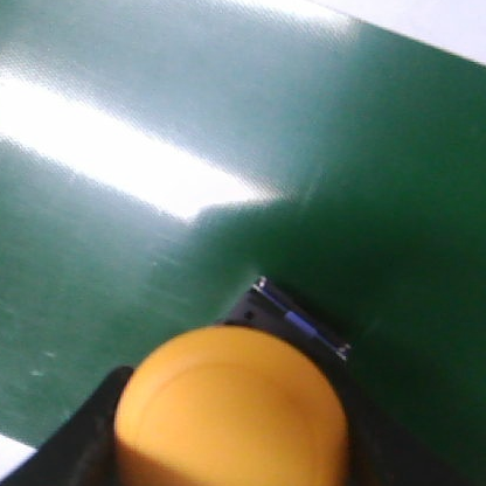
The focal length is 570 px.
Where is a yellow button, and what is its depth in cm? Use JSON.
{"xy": [234, 444], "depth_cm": 8.4}
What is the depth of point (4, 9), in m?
0.165
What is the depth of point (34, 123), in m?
0.166
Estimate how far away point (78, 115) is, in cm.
16.5
